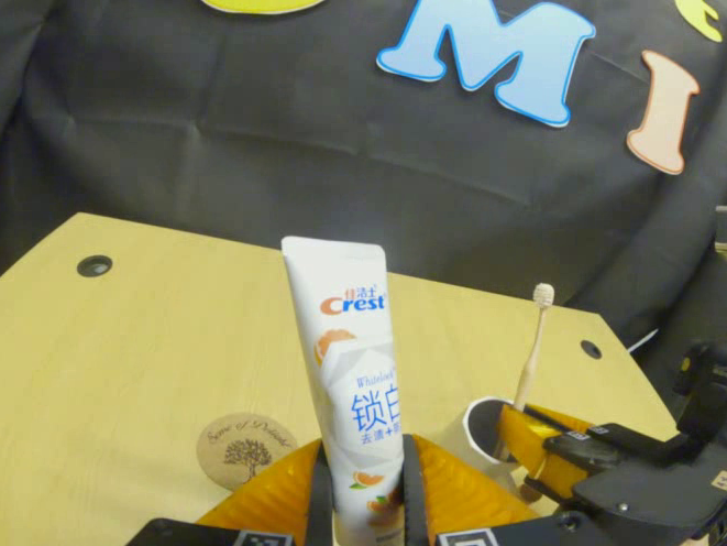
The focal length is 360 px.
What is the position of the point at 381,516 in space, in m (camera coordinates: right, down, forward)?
(0.006, 0.102, 0.101)

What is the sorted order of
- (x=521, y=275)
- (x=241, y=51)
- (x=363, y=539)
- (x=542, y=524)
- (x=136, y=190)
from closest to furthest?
(x=542, y=524) < (x=363, y=539) < (x=241, y=51) < (x=136, y=190) < (x=521, y=275)

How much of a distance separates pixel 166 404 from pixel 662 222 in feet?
3.67

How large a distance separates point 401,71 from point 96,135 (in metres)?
0.66

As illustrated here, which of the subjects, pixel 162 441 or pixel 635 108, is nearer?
pixel 162 441

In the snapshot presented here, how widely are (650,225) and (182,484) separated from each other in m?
1.08

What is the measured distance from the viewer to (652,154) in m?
0.58

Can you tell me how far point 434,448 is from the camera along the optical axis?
0.12m

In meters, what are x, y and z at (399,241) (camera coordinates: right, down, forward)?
(0.072, -0.071, 0.699)

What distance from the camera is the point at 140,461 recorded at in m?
0.23

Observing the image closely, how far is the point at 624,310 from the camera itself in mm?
797

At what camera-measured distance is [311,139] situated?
60.6 centimetres

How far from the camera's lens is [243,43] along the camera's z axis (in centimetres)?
51.2

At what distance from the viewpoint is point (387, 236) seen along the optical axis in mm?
694

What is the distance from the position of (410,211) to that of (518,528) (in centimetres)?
65.1

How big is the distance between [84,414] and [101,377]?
59 millimetres

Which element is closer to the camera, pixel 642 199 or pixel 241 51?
pixel 241 51

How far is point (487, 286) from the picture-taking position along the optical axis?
2.470ft

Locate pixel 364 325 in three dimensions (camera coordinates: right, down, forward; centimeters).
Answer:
(0.0, 1.8, 10.6)

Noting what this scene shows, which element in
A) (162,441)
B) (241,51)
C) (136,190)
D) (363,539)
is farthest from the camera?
(136,190)

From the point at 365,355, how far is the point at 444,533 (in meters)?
0.07

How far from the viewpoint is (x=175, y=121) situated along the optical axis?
0.57 metres

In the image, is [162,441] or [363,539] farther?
[162,441]
